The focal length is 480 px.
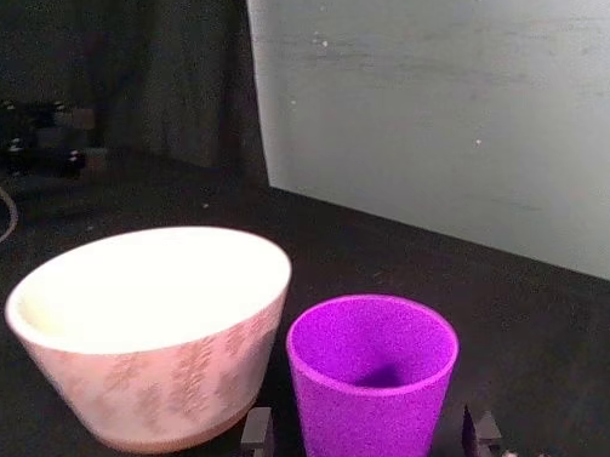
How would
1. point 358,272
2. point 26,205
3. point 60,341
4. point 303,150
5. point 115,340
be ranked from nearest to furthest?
point 60,341 < point 115,340 < point 358,272 < point 26,205 < point 303,150

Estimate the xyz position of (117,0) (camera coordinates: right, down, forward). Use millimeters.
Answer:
(-328, -400, 869)

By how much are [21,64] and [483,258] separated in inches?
30.79

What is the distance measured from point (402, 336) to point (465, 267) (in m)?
0.240

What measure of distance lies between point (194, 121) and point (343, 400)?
3.039 feet

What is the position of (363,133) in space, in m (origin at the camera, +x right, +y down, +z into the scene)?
(0.110, -0.177, 0.896)

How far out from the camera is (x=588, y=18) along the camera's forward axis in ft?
1.970

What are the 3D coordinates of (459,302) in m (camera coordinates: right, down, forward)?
(0.123, 0.059, 0.373)

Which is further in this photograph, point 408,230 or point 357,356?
point 408,230

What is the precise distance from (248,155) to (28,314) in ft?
2.521

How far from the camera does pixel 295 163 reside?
1.044 metres

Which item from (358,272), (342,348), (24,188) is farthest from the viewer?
(24,188)

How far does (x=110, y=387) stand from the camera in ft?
0.643

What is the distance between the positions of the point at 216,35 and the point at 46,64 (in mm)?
299

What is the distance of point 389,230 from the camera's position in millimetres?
499

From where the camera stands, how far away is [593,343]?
31.3cm

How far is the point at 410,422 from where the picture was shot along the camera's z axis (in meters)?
0.154

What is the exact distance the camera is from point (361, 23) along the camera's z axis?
32.76 inches

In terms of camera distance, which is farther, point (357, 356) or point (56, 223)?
point (56, 223)

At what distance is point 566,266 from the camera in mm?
704

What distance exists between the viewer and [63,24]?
32.55 inches

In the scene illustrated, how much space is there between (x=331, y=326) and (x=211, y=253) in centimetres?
12.0

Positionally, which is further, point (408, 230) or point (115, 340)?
point (408, 230)
